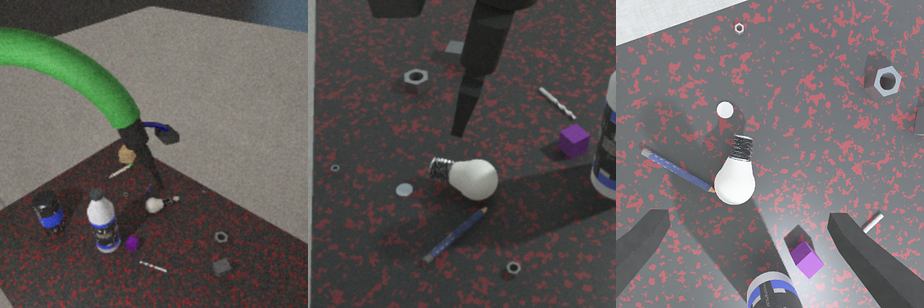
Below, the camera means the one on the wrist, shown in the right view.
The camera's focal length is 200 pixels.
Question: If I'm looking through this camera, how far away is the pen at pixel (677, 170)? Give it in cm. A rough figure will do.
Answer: About 22 cm.

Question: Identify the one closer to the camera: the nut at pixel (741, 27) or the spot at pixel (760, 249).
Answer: The nut at pixel (741, 27) is closer to the camera.

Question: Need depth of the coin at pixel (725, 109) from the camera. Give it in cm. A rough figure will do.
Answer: The coin at pixel (725, 109) sits about 23 cm away.

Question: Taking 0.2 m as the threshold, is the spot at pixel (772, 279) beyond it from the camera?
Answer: Yep

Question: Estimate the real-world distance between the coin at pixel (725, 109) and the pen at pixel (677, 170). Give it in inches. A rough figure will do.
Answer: About 4 in apart.

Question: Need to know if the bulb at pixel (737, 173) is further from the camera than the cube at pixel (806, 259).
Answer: Nope

